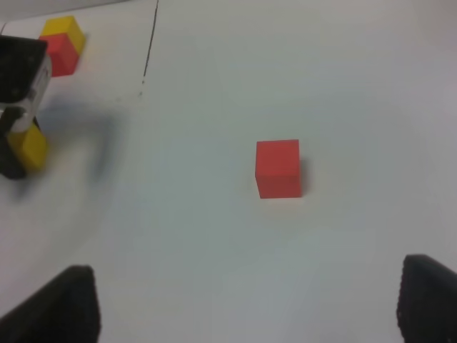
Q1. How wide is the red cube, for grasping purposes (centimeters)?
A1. ~4.1 centimeters

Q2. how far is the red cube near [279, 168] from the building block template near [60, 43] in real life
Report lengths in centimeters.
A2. ~36.3 centimeters

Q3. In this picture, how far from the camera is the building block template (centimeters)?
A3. ~57.7 centimeters

